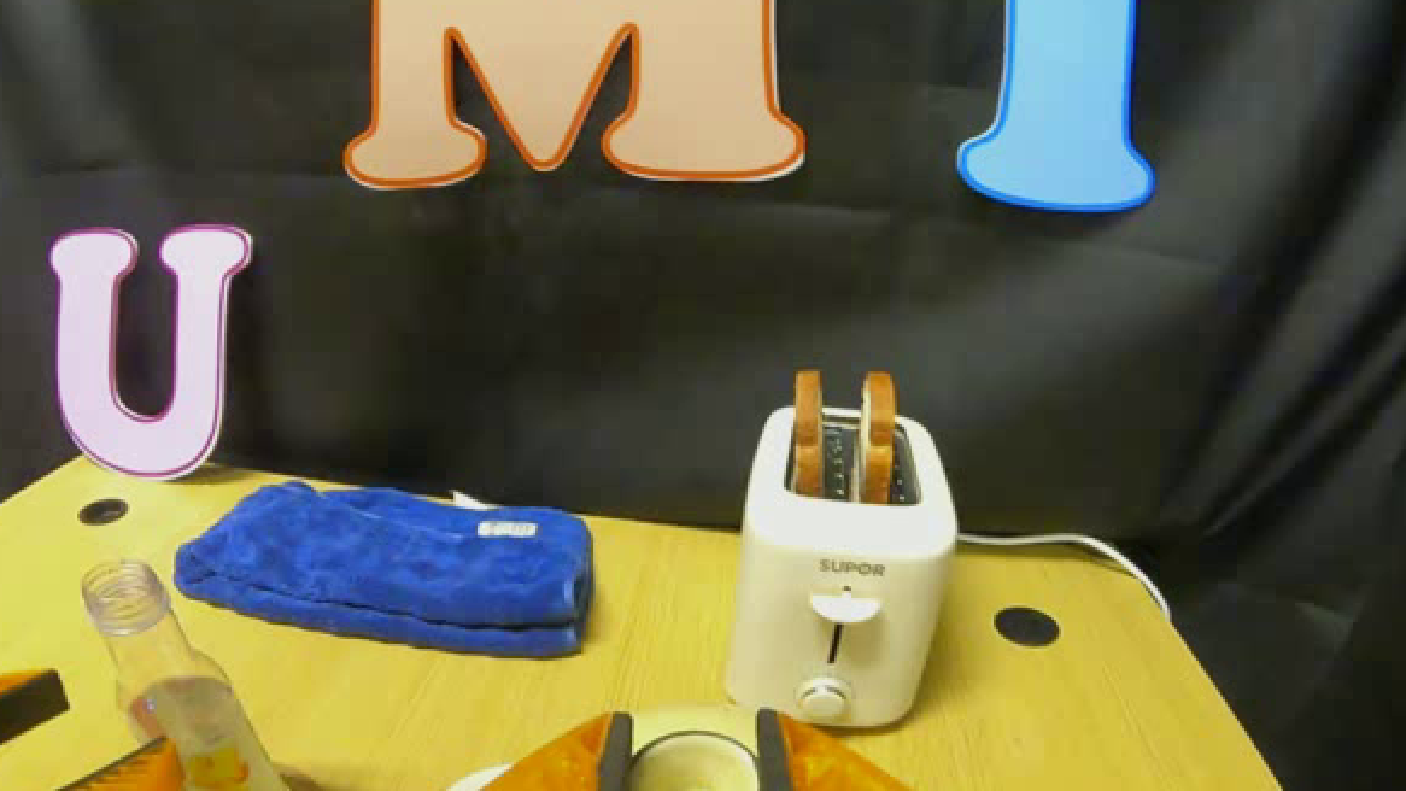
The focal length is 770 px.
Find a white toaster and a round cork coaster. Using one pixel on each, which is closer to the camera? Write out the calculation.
White toaster: pixel (842, 555), depth ≈ 40.1 cm
Round cork coaster: pixel (305, 789), depth ≈ 35.5 cm
Depths: 35.5 < 40.1
Closer to the camera: round cork coaster
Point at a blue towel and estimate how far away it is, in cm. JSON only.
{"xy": [391, 567], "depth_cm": 55.8}
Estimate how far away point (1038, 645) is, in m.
0.531
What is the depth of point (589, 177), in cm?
59.9
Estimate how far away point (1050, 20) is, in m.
0.483
